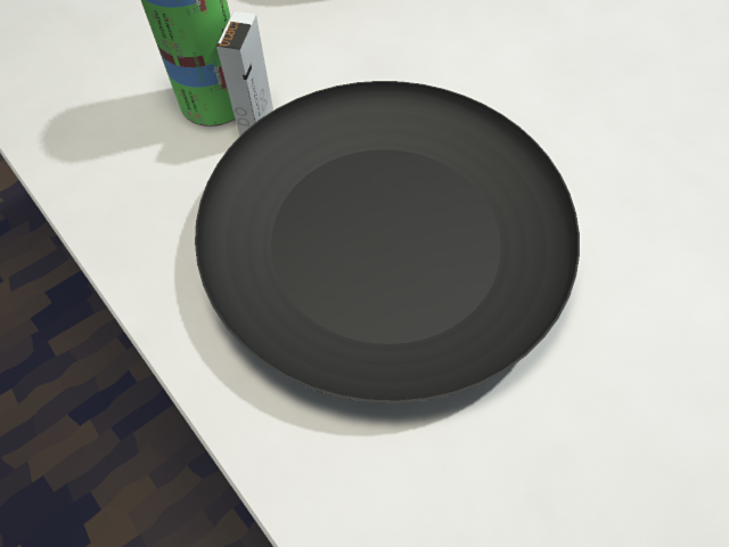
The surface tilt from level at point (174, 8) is 90 deg.
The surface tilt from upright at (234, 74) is 0 deg.
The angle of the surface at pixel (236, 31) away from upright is 90 deg.
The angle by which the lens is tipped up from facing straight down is 29 deg.
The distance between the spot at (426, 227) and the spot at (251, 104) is 0.149 metres.
